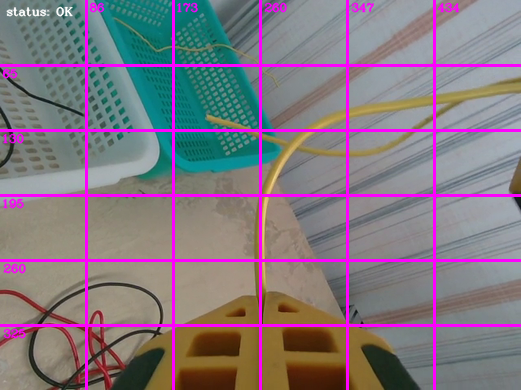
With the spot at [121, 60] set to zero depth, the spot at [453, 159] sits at 28.0 centimetres.
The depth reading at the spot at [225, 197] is 54.4 centimetres.
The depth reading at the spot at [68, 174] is 23.4 centimetres.
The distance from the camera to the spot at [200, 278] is 42.9 centimetres.
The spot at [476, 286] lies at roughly 62.2 centimetres from the camera.
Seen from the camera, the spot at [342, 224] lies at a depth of 73.3 centimetres.
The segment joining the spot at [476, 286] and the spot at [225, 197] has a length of 52.7 centimetres.
